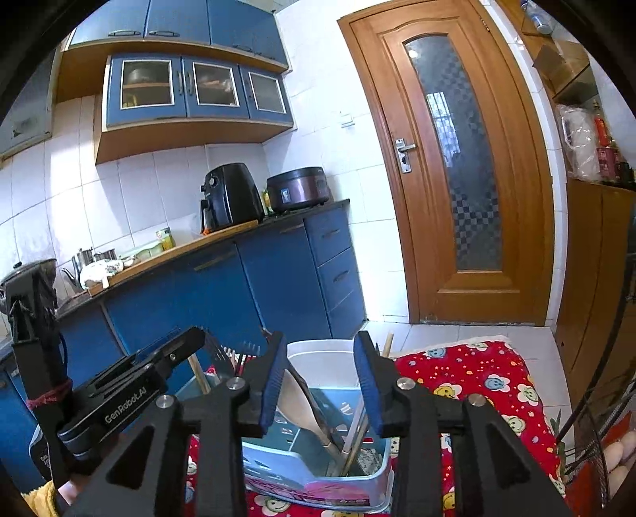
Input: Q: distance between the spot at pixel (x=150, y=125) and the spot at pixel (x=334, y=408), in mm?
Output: 1056
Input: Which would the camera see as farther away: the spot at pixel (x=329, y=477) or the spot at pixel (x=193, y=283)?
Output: spot at pixel (x=193, y=283)
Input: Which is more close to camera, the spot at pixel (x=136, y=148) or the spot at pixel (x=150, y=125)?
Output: spot at pixel (x=150, y=125)
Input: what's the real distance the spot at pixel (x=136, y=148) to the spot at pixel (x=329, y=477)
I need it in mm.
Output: 1264
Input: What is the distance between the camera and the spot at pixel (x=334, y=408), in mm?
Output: 175
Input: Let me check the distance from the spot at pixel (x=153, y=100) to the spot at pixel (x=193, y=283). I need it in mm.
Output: 767
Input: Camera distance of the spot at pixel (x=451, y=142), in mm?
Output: 917
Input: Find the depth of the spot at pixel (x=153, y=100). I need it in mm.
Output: 600
